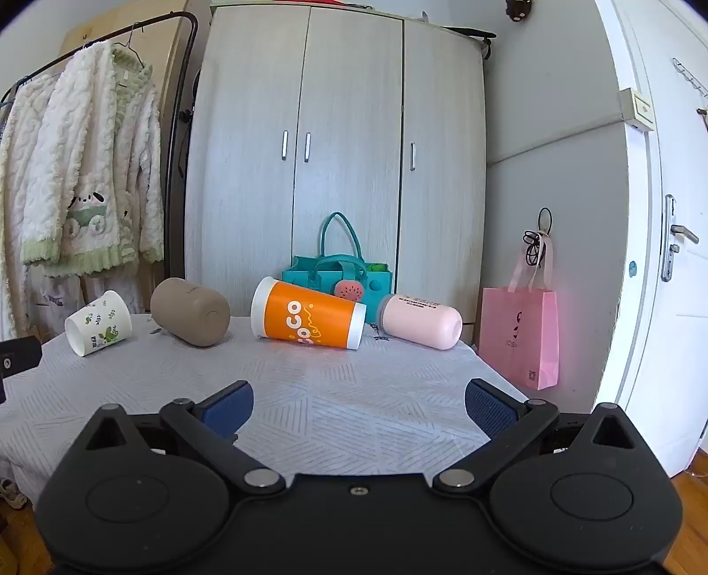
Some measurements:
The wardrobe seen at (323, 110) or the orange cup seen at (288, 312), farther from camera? wardrobe
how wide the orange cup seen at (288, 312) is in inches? 2.6
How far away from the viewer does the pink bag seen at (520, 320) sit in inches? 33.6
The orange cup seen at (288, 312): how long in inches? 5.4
